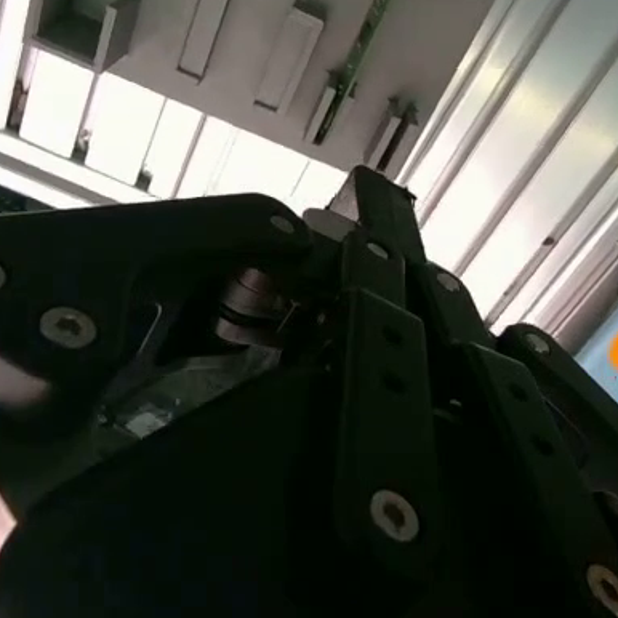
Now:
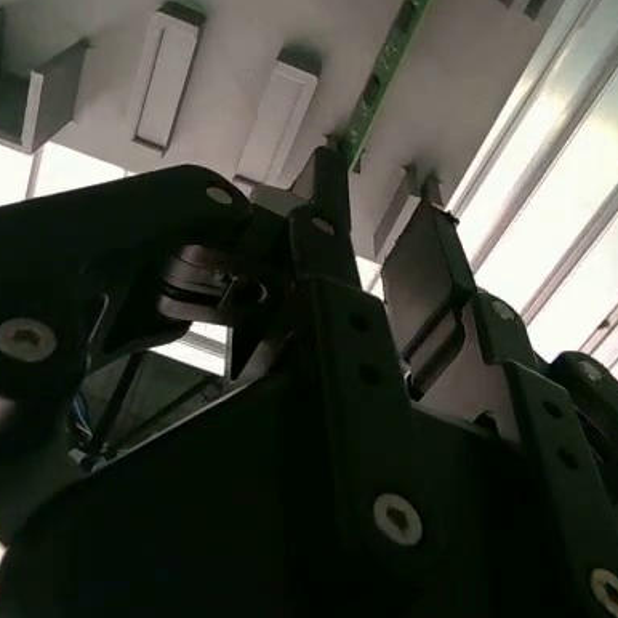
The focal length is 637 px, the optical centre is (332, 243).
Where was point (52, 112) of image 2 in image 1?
[116, 43]
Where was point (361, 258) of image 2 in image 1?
hidden
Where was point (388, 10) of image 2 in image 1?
out of view
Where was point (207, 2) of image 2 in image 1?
out of view
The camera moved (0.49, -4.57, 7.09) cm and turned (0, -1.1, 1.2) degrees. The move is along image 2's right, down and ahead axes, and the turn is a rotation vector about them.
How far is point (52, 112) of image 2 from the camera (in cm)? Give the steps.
In image 1: (116, 43)
Lens distortion: small
Without the rotation = (116, 43) rotated by (0, 1.1, -1.2) degrees = (125, 49)
Shift in x = 125 - 52 = 73 px
Pixels from centre = 125 - 332 = -207 px
Depth = (focal length * move right - pixels from centre * move ahead) / shift = (637 * 0.49 - (-207) * 7.09) / 73 = (312.13 - (-1467.63)) / 73 = 1779.76 / 73 = 24.4 cm
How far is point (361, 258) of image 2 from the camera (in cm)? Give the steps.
In image 1: hidden, so can't triangulate
Depth ~ 30.2 cm
